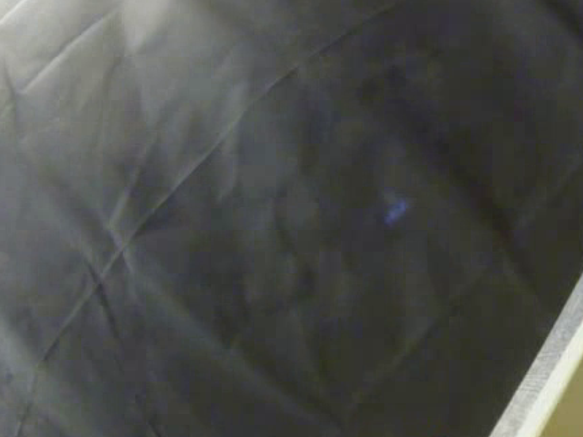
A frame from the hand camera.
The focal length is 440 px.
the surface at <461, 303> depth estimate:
51.6 cm
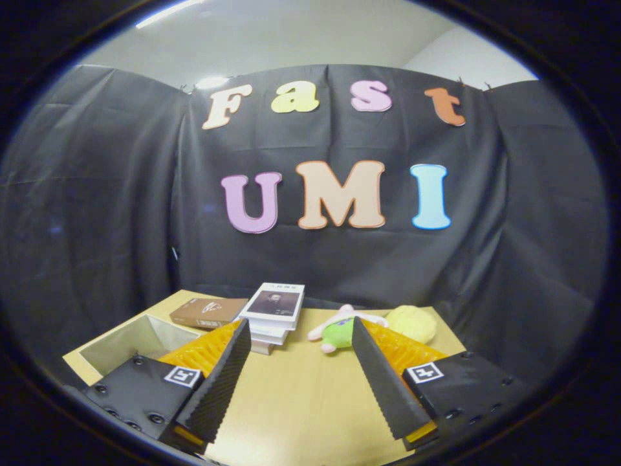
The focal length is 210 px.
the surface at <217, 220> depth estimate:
102.0 cm
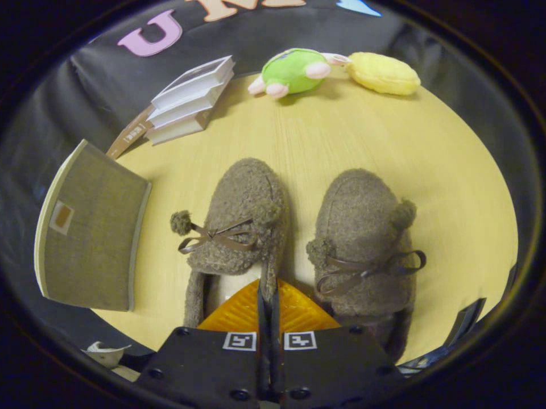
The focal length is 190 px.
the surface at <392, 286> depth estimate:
10.2 cm
